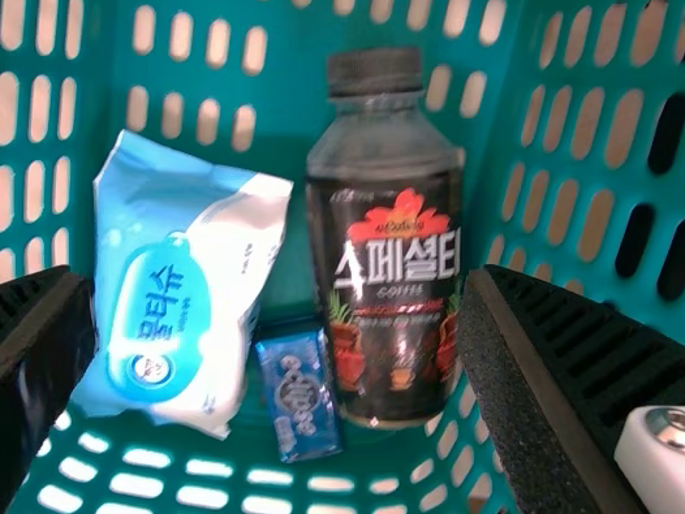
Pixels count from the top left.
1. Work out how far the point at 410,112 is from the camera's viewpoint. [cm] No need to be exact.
21cm, roughly.
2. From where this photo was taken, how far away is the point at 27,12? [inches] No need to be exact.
Roughly 7in.
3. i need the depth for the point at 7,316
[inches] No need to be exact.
The point at 7,316 sits about 4in away.
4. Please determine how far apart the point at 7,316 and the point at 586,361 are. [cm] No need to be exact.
Best guess: 10cm.
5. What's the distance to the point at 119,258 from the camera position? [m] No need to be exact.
Estimated at 0.22m.
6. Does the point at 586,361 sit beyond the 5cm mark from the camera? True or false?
true
